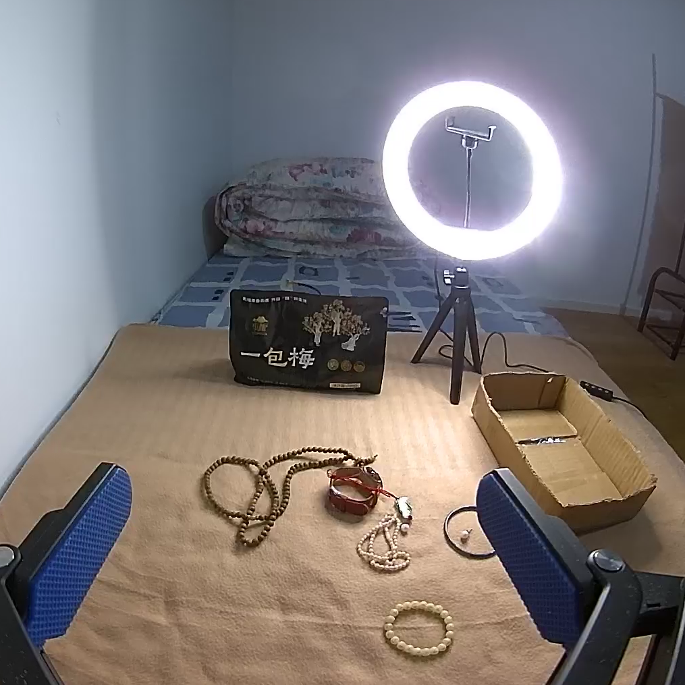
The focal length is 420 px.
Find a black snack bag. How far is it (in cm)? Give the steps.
Pixel: (309, 344)
Edges: (229, 336), (385, 346)
Apparent size = sqrt((385 - 229)^2 + (346 - 336)^2) = 156 px
True size: about 23.4 cm
Distance from the camera = focal length * true size / apparent size = 420 * 23.4 / 156 = 63.0 cm
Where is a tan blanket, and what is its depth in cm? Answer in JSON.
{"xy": [177, 412], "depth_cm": 57.2}
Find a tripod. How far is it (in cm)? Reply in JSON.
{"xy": [460, 313], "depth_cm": 60.2}
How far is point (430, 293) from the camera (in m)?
1.085
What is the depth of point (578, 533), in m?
0.355
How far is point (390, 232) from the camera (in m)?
1.321
